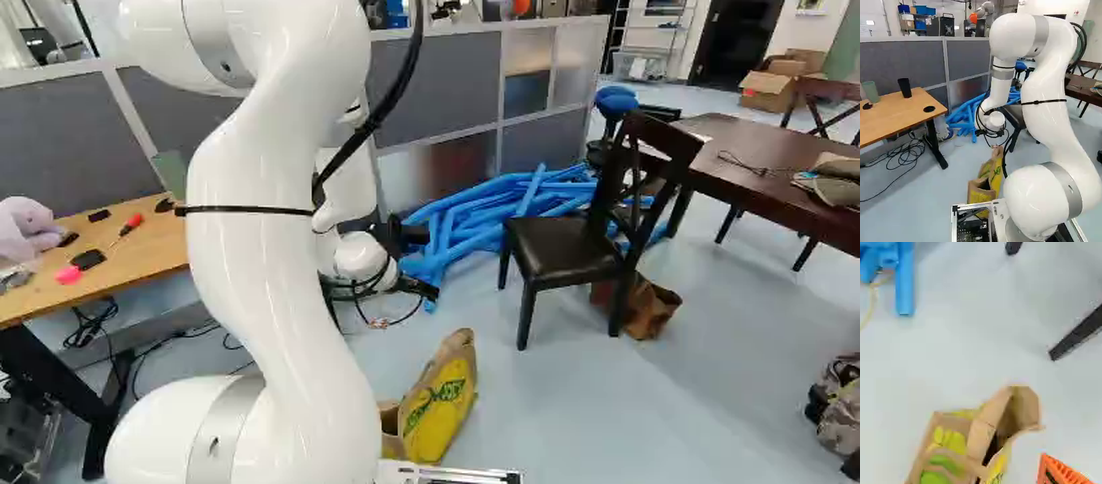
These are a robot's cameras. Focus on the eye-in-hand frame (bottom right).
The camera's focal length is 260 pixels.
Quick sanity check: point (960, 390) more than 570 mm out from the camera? Yes.
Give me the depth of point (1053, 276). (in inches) Close to 37.6 in.
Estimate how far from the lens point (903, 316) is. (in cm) Point (903, 316) sits about 82.1 cm away.
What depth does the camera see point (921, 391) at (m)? Somewhere near 0.749 m.
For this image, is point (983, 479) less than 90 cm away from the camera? Yes.
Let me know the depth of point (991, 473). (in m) It's 0.429 m away.
